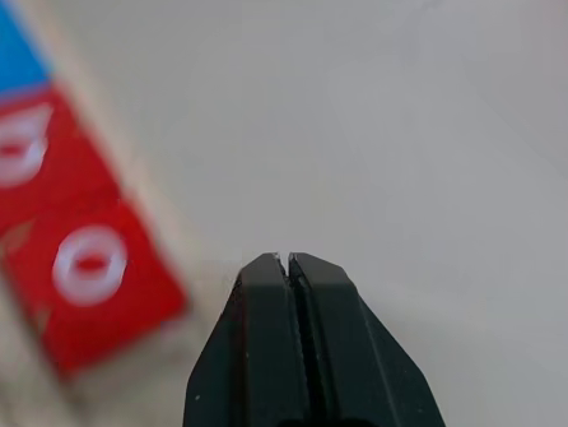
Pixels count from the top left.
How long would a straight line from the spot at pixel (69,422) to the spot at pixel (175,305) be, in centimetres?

3.0

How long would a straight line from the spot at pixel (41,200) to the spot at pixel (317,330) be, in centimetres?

6.7

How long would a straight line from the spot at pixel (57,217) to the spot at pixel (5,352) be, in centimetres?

2.9

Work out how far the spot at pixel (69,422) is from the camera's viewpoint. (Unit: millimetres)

91

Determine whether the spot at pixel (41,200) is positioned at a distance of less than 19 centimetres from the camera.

Yes

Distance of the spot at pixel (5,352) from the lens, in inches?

3.7

